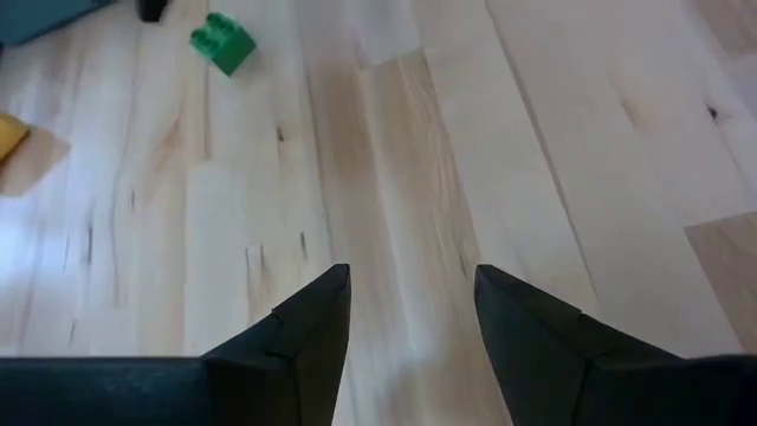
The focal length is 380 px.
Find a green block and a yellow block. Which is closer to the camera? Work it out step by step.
Green block: at (221, 42), depth ≈ 26.7 cm
Yellow block: at (14, 130), depth ≈ 31.3 cm
Comparison: 26.7 < 31.3
Closer: green block
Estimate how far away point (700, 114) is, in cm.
18.1
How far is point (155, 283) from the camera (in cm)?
23.9
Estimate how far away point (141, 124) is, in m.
0.290
